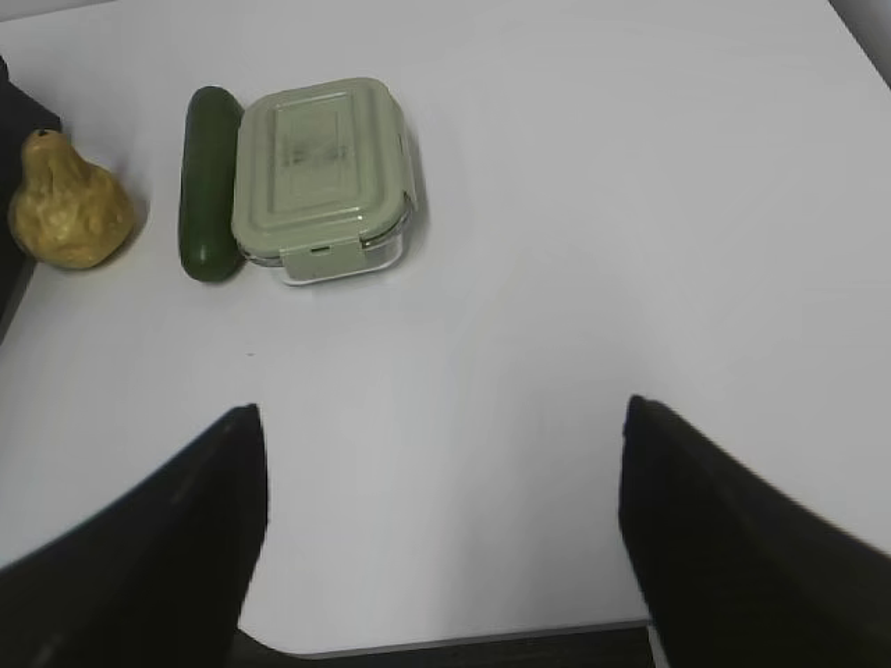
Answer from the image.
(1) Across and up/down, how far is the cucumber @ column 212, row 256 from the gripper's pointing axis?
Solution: 13.3 centimetres to the left, 6.9 centimetres down
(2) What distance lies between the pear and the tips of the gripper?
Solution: 38.4 centimetres
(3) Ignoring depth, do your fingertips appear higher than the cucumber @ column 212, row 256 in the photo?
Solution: no
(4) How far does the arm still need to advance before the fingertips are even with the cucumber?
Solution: 29.4 centimetres
